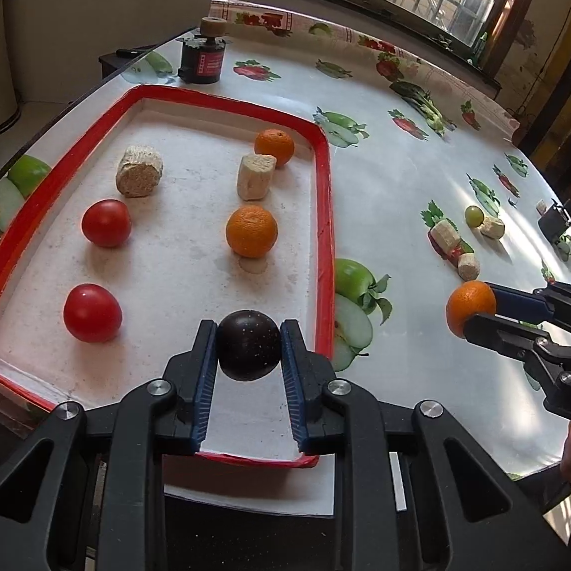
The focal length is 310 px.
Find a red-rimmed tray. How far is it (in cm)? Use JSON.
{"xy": [324, 202], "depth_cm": 23.7}
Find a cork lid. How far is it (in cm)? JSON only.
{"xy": [213, 27], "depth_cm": 31.1}
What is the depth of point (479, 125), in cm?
60.0
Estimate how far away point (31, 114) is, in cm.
145.7
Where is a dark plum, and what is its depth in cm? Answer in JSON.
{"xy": [248, 344], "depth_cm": 11.2}
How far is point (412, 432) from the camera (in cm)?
6.3
